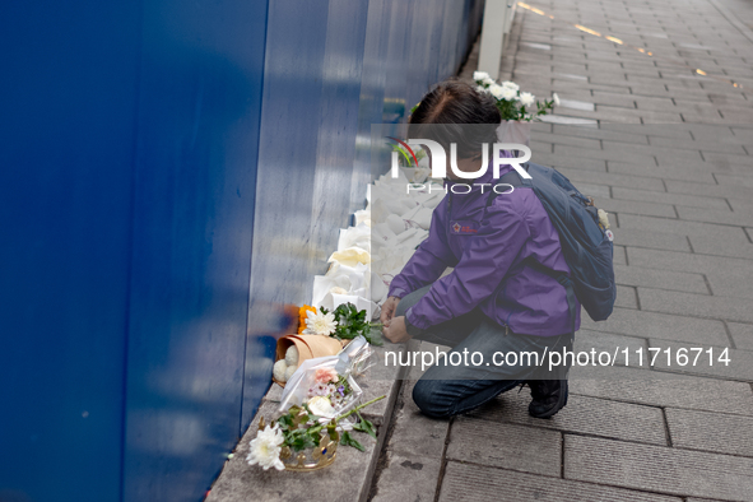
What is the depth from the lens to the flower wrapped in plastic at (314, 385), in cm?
248.2
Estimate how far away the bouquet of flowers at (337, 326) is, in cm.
291.0
